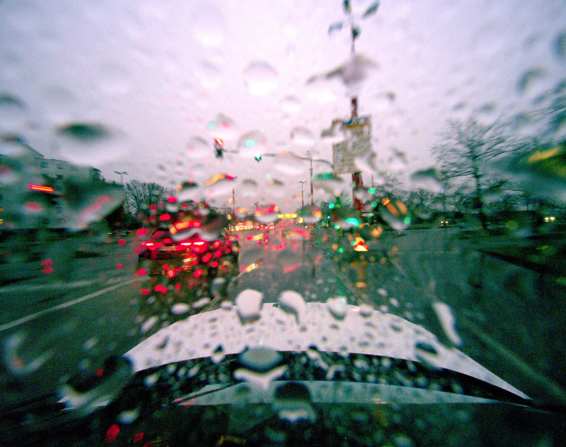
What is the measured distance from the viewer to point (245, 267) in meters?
7.58

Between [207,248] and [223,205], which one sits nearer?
[207,248]

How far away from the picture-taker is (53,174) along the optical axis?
53.8 metres

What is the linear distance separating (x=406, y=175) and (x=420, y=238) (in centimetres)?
343

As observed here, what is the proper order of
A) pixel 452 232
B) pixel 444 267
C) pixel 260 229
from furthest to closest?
pixel 260 229 → pixel 452 232 → pixel 444 267

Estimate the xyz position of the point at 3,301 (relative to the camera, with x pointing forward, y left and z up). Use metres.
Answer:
(4.56, 6.11, -1.67)

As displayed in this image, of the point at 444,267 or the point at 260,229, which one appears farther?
the point at 260,229

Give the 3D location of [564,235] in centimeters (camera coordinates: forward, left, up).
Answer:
(1377, -1803, -86)

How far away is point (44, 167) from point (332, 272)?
7804 centimetres

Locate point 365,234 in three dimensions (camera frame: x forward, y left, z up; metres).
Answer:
(9.38, -3.49, -0.52)

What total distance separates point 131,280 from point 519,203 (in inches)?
871

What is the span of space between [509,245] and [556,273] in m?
8.11

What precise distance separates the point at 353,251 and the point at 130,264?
9.93 m

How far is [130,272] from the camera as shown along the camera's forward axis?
15.9 feet

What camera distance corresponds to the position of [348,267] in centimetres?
941

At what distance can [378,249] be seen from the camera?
9176 millimetres

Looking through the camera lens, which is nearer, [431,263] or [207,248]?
[207,248]

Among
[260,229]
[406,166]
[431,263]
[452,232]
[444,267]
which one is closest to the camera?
[444,267]

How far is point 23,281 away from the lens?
20.0 ft

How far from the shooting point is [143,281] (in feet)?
16.0

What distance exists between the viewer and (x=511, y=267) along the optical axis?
6769 mm

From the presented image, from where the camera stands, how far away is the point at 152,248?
488cm

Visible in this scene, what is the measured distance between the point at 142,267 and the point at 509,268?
1050cm
